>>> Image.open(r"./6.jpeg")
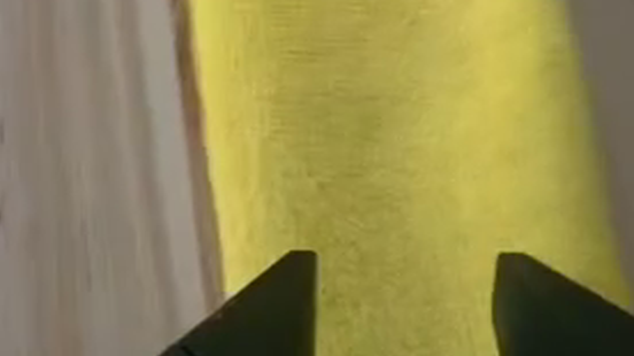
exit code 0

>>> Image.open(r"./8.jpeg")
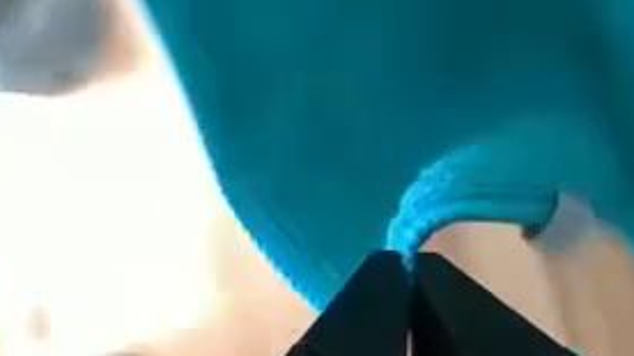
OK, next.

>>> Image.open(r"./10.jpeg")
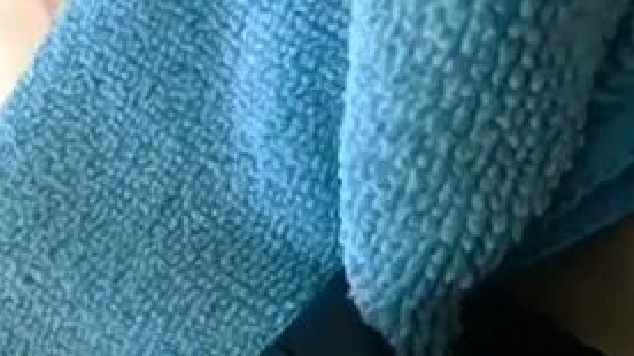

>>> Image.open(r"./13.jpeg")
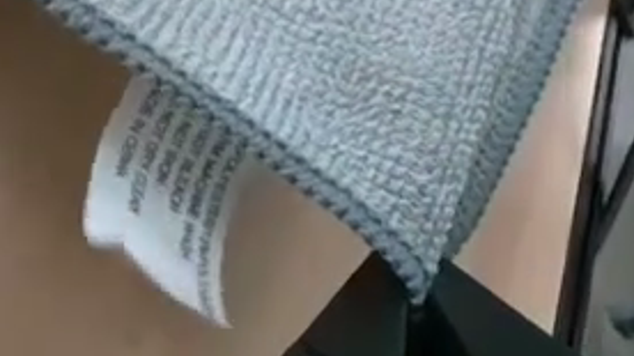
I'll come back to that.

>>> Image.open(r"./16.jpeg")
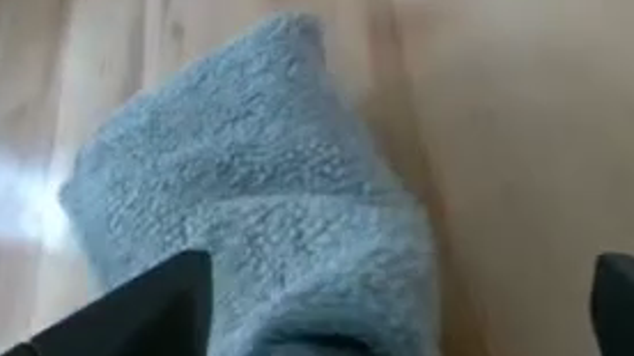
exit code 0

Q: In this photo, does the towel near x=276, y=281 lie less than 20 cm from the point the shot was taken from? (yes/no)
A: Yes
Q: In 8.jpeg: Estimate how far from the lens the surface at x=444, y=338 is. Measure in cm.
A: 8.0 cm
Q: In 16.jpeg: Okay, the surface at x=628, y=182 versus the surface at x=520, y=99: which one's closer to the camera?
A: The surface at x=628, y=182
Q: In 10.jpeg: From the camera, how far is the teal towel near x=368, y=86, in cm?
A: 7.9 cm
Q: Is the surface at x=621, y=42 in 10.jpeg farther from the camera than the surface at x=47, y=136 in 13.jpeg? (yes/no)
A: No
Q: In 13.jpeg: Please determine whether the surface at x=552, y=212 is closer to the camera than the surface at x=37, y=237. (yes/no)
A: No
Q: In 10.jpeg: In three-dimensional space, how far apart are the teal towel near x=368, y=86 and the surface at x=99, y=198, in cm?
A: 6.4 cm
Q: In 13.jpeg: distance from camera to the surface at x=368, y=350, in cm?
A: 7.3 cm
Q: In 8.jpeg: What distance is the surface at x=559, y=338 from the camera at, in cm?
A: 30.4 cm
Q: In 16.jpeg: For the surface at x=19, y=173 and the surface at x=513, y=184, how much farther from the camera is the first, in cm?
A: 12.3 cm
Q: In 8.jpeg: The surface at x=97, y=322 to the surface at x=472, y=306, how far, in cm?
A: 40.3 cm
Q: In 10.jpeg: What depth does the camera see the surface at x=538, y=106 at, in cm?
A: 7.5 cm
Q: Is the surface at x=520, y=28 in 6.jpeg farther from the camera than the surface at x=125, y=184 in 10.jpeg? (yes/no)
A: Yes
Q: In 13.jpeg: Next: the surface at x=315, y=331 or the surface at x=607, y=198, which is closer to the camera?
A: The surface at x=315, y=331
